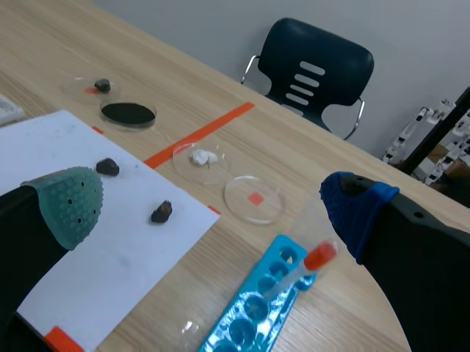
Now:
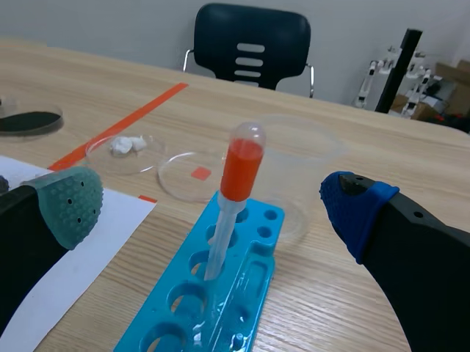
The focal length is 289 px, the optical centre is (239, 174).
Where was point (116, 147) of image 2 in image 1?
[196, 157]
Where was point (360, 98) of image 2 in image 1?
[399, 139]
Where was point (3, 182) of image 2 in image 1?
[115, 167]
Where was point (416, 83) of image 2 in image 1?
[460, 140]
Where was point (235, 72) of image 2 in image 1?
[290, 86]
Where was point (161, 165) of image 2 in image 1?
[227, 182]
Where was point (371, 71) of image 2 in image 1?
[419, 117]
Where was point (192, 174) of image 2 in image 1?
[249, 197]
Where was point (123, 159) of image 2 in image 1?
[198, 168]
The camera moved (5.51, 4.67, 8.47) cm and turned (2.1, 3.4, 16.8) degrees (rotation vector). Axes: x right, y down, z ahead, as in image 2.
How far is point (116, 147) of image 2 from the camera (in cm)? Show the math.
Same point in image 1: (196, 157)
Lens distortion: small
Corrected for the turn = (196, 157) rotated by (-2.1, -3.4, -16.8) degrees = (177, 183)
Disparity in x = 177 - 116 = 61 px
Pixels from centre = 177 - 239 = -62 px
Depth = (focal length * move right - pixels from centre * move ahead) / disparity = (289 * 5.51 - (-62) * 8.47) / 61 = (1592.39 - (-525.14)) / 61 = 2117.53 / 61 = 34.7 cm
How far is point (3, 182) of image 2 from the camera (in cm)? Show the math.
Same point in image 1: (115, 167)
Lens distortion: too large to triangulate
Depth by eye: about 27.1 cm
